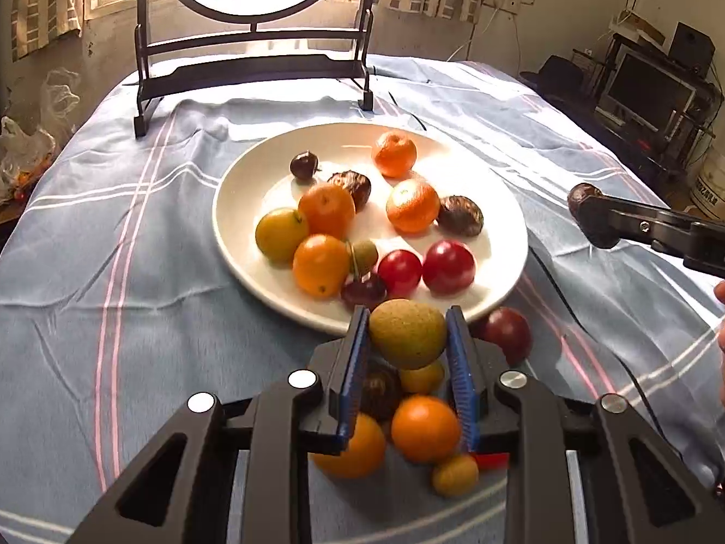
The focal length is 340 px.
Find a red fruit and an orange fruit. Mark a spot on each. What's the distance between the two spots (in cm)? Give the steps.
Red fruit: at (451, 265), depth ≈ 22.0 cm
Orange fruit: at (320, 263), depth ≈ 20.0 cm
Gap in the image plane ≈ 8.2 cm
Depth gap = 22.0 − 20.0 = 2.0 cm
Total distance = √(gap in the image plane² + depth gap²) = √(8.2² + 2.0²) = 8.4 cm
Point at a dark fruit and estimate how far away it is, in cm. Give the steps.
Pixel: (459, 216)
Edge pixels: (439, 211), (483, 219)
Size in pixels = √((483 − 439)² + (219 − 211)²) = 45 px
Actual size ≈ 3.7 cm
Distance from the camera = focal length × actual size ÷ size in pixels = 340 × 3.7 ÷ 45 = 28.0 cm
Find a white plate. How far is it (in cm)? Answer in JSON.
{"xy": [257, 184], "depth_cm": 27.1}
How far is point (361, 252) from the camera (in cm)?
22.6
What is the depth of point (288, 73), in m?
0.452
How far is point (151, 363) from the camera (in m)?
0.154
